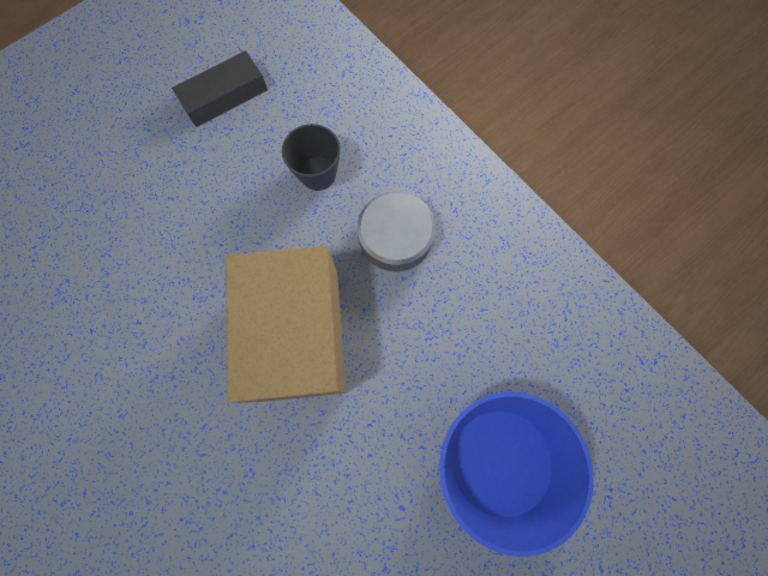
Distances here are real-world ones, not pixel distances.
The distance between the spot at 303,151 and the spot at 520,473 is 41.9 centimetres.
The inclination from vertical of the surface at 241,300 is 90°.
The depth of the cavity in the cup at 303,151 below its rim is 4.9 centimetres.
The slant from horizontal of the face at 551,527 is 75°.
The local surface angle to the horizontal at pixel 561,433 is 74°.
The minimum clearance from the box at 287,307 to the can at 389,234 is 3.6 centimetres.
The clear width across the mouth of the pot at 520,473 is 12.9 centimetres.
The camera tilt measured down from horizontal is 76°.
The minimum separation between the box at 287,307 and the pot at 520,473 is 10.3 centimetres.
